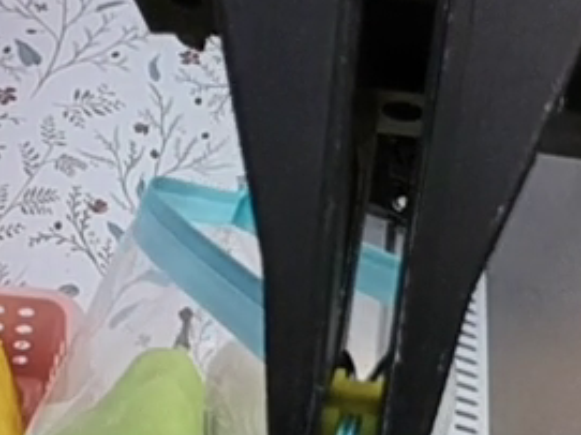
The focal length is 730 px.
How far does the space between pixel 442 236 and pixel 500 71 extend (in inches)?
0.83

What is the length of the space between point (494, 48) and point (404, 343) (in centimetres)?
3.7

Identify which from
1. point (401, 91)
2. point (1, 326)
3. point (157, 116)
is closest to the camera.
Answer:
point (401, 91)

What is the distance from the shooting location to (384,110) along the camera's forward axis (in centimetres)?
13.9

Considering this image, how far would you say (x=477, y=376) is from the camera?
1.638 ft

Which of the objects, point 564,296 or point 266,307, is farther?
point 564,296

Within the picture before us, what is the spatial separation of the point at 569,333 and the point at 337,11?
537mm

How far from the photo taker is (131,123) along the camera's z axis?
1.727 feet

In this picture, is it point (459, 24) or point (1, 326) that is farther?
point (1, 326)

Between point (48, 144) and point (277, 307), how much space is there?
433mm

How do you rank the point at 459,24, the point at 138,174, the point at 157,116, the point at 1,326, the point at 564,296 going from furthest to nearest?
the point at 564,296
the point at 157,116
the point at 138,174
the point at 1,326
the point at 459,24

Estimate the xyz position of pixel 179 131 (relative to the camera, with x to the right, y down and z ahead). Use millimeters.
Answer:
(-83, -64, 539)

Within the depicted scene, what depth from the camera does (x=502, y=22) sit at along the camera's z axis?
83 millimetres

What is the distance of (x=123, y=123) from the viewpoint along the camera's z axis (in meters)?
0.523

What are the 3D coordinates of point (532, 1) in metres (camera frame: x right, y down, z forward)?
(0.029, -0.026, 0.082)

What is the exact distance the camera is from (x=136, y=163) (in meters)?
0.503

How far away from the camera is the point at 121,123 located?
52.3 cm

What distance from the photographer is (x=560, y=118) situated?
12.6cm

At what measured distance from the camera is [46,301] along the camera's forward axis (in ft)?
1.076

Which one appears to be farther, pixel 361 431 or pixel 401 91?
pixel 401 91

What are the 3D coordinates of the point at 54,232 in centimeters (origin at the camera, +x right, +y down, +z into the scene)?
(-14.9, 0.9, 44.6)

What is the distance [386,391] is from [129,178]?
424 millimetres
